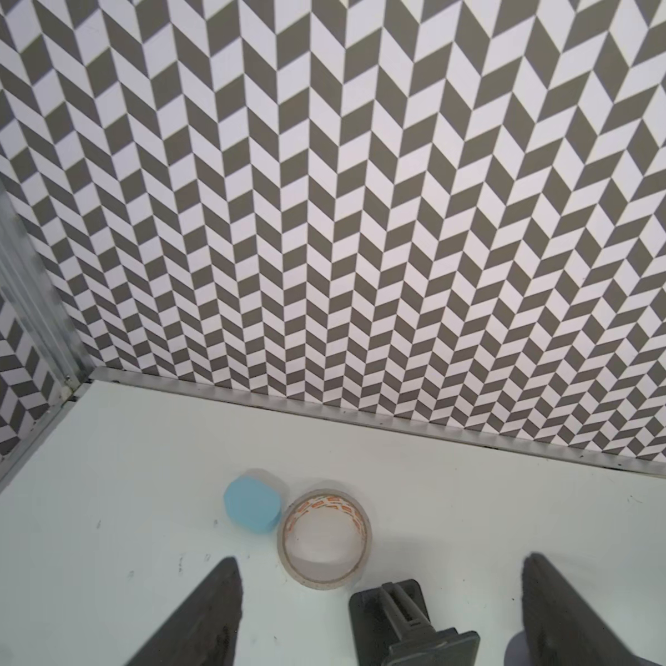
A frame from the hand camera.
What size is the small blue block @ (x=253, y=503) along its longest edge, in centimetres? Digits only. 6.2
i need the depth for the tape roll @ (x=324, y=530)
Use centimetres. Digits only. 38.7
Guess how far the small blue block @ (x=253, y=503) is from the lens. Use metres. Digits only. 0.375
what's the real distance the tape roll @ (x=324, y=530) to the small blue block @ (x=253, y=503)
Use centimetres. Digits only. 7.7
